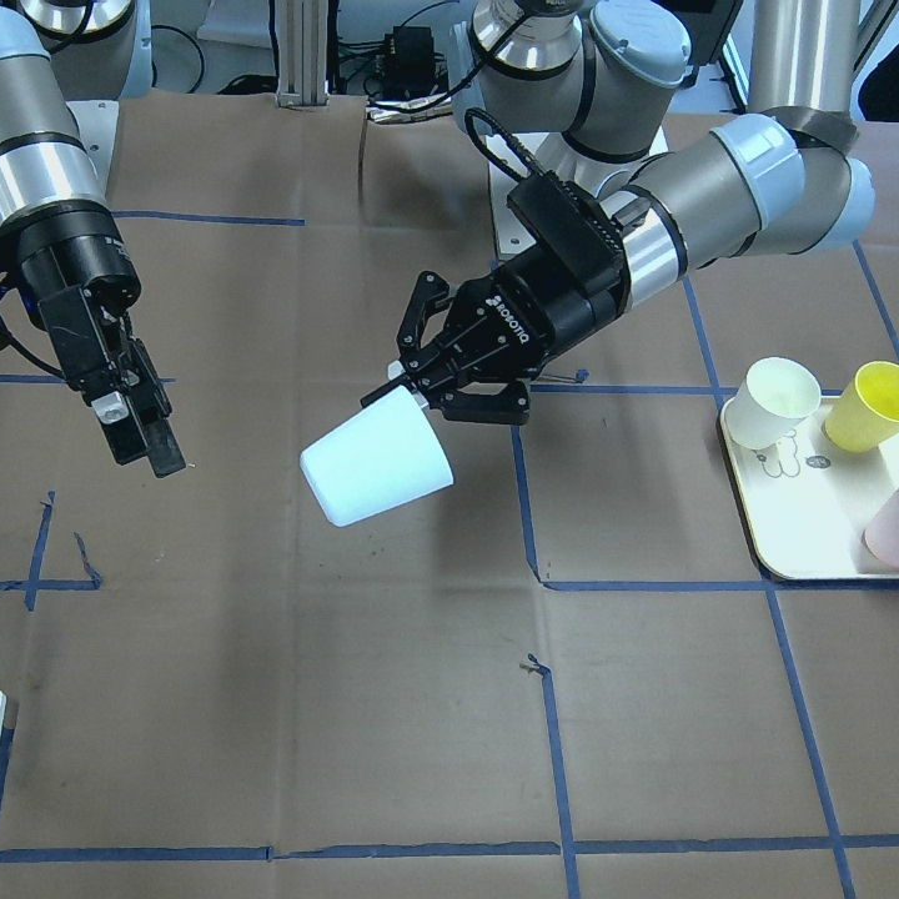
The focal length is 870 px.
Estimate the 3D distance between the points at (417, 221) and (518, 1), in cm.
30.4
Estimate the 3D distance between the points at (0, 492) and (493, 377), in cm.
55.7
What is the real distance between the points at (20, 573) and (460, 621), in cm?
43.0
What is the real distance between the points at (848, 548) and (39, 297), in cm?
81.4
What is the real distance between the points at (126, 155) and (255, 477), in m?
0.516
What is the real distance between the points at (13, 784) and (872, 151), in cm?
132.0
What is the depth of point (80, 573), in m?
0.843
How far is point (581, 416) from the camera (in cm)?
97.0
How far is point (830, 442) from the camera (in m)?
0.957
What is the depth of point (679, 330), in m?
1.038
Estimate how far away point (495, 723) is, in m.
0.797
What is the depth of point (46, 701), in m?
0.790
